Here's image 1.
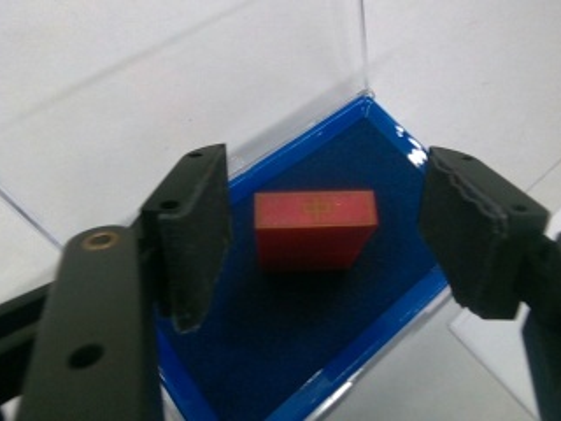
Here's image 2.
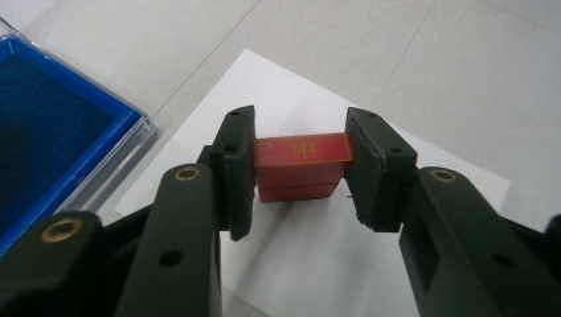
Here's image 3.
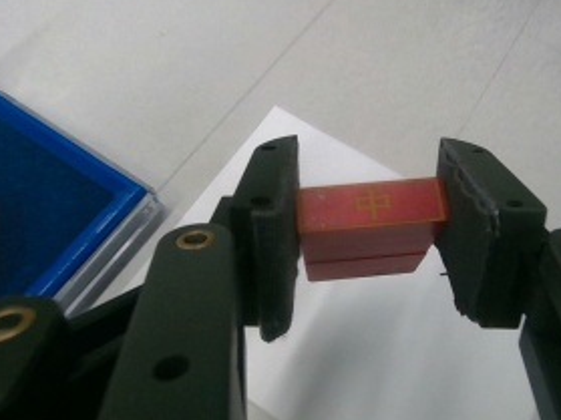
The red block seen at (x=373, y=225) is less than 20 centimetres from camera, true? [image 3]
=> Yep
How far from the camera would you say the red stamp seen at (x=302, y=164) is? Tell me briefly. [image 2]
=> I'd estimate 9.0 centimetres.
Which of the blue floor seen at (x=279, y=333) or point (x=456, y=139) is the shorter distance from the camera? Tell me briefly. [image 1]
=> Going with the blue floor seen at (x=279, y=333).
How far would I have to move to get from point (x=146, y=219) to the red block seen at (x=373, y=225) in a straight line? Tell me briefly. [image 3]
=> Straight line: 11.2 centimetres.
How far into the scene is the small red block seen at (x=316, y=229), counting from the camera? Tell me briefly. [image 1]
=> 10.0 centimetres.
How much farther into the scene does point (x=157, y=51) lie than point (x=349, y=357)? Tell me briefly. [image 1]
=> 7.6 centimetres behind.
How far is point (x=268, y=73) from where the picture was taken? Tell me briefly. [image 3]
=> Close to 20.8 centimetres.
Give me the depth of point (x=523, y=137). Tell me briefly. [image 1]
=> Its depth is about 18.0 centimetres.
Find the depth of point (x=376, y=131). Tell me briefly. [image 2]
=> 8.9 centimetres.
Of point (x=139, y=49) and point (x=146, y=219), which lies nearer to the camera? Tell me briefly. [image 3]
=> I'd say point (x=146, y=219).
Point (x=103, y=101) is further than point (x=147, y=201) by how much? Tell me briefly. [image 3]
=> Approximately 3.3 centimetres.
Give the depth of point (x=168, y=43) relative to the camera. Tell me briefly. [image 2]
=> 16.3 centimetres or so.
